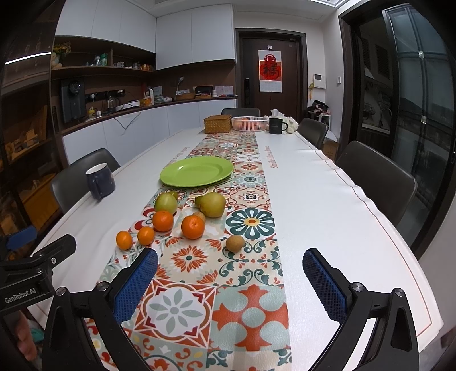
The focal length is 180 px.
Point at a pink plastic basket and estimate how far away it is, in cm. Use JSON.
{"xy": [242, 123], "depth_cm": 105.2}
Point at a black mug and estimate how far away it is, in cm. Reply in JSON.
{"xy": [100, 179], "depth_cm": 39.9}
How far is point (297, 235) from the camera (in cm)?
28.8
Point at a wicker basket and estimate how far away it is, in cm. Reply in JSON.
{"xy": [219, 123], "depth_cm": 102.4}
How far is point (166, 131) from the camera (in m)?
1.977
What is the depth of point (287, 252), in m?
0.257
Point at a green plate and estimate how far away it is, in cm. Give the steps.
Pixel: (200, 170)
Edge pixels: (159, 177), (233, 165)
Span in the image = √((233 - 159)² + (177 - 165)²) = 75 px
Actual span ≈ 21.9 cm
Distance from the camera = focal length × actual span / span in the image = 180 × 21.9 / 75 = 52.6 cm
